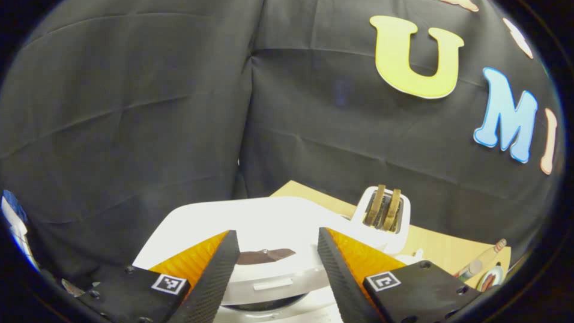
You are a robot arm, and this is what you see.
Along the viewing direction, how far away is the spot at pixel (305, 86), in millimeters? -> 561 millimeters or so.
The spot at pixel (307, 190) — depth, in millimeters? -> I'd say 695 millimeters.
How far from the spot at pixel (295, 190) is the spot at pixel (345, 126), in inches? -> My estimate is 12.3 inches.
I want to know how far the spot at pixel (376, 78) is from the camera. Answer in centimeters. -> The camera is 45.2 centimeters from the spot at pixel (376, 78).
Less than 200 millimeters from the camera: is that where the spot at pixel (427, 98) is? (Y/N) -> N.
